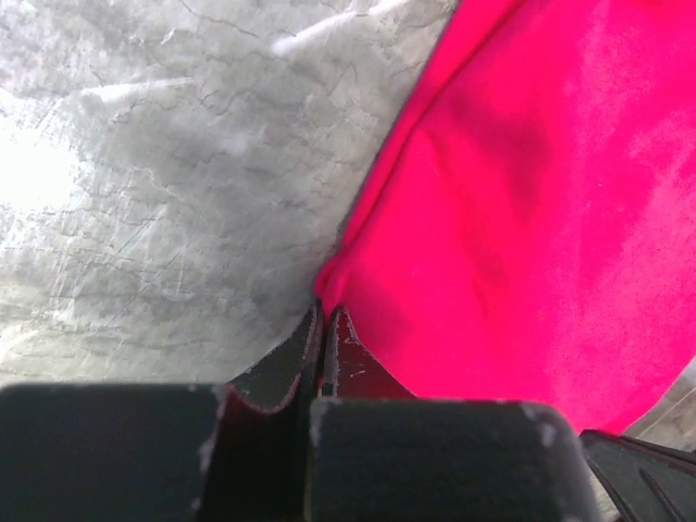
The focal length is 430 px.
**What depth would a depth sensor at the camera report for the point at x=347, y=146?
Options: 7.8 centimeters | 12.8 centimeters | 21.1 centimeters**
12.8 centimeters

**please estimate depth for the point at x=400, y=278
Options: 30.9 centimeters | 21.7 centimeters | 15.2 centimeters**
15.2 centimeters

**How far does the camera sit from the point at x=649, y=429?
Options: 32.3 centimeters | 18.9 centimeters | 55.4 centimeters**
32.3 centimeters

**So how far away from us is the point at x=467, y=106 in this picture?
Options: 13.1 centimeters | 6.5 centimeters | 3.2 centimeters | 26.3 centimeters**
13.1 centimeters

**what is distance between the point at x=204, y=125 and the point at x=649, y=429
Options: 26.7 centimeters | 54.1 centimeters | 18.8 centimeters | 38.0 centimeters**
38.0 centimeters

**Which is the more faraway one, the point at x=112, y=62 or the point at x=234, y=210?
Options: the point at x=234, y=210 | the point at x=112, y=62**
the point at x=234, y=210

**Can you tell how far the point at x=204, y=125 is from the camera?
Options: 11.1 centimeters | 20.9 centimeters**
11.1 centimeters

